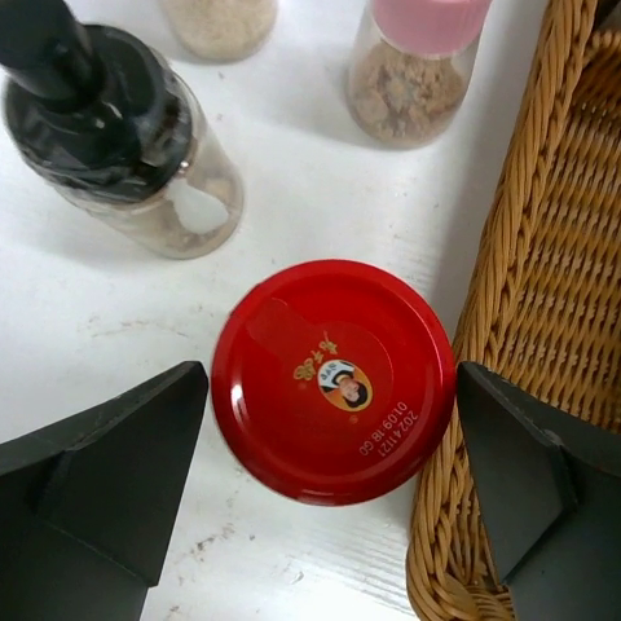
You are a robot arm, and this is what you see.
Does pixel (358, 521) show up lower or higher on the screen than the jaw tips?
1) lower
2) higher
1)
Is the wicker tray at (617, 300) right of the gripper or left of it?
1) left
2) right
2)
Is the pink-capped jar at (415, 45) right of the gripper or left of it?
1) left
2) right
2)
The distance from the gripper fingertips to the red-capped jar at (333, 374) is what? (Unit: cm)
1.7 cm
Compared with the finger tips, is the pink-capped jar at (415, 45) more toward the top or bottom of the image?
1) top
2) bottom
1)
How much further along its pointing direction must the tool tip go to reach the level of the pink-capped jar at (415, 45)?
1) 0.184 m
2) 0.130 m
2)
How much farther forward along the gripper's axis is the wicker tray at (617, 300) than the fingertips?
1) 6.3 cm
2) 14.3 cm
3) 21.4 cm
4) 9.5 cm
4)
